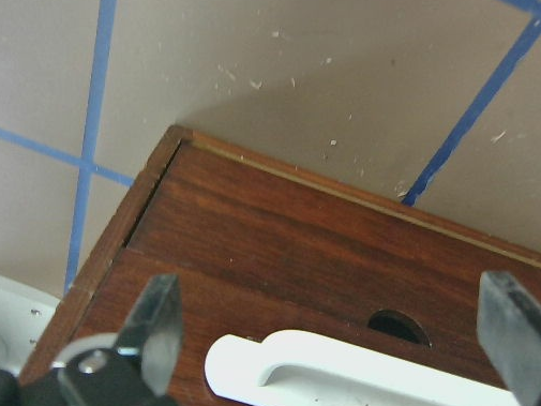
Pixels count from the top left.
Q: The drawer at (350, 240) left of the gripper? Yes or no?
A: No.
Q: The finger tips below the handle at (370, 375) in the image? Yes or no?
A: No.
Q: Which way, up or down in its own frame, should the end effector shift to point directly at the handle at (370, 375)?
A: Down.
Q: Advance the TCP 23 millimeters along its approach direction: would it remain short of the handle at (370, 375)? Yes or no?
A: Yes.
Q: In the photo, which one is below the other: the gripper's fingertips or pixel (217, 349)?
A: Pixel (217, 349).
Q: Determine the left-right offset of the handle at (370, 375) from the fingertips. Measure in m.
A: 0.02 meters to the right.
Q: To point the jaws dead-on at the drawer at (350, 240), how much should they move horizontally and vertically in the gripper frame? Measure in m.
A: 0.02 meters to the right / 0.05 meters down.
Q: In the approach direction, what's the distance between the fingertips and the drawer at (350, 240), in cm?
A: ~16 centimeters.
